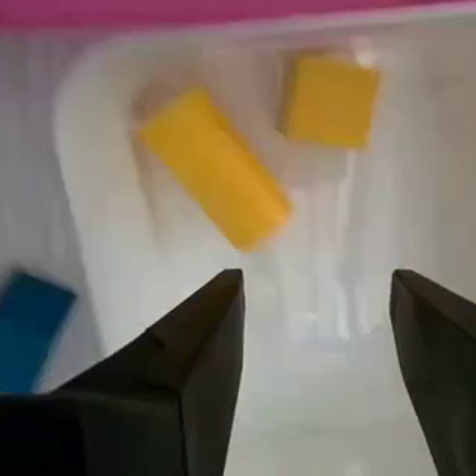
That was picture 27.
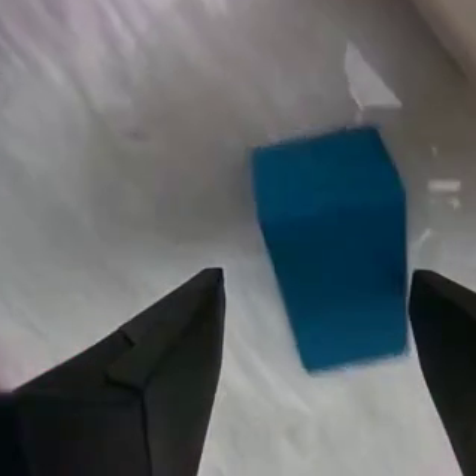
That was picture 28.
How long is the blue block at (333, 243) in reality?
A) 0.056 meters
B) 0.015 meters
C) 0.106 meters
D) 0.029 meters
A) 0.056 meters

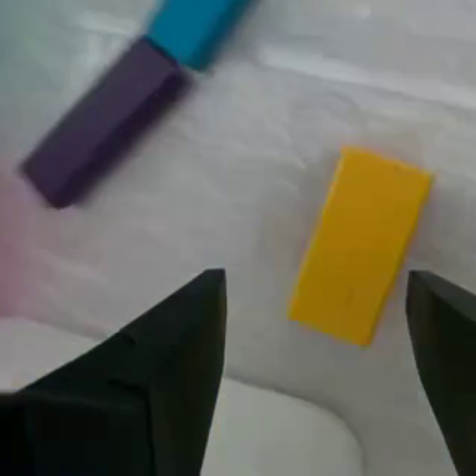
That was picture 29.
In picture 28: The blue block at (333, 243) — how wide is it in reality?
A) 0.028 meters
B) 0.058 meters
A) 0.028 meters

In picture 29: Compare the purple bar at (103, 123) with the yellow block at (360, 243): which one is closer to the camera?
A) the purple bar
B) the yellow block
B) the yellow block

